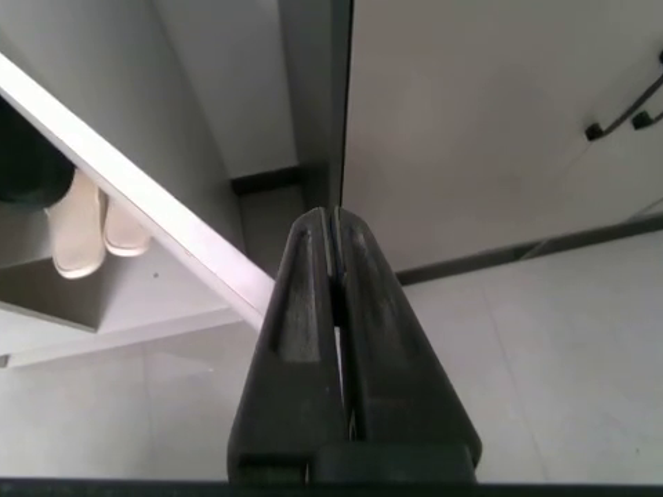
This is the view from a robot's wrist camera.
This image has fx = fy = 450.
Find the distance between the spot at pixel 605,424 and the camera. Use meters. 0.969 meters
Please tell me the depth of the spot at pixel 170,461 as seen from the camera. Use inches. 36.9 inches
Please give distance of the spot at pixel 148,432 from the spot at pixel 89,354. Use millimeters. 223 millimeters
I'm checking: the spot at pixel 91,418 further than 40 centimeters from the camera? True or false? True
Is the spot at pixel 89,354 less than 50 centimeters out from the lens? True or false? False
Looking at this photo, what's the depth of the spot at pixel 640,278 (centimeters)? 104.0 centimeters
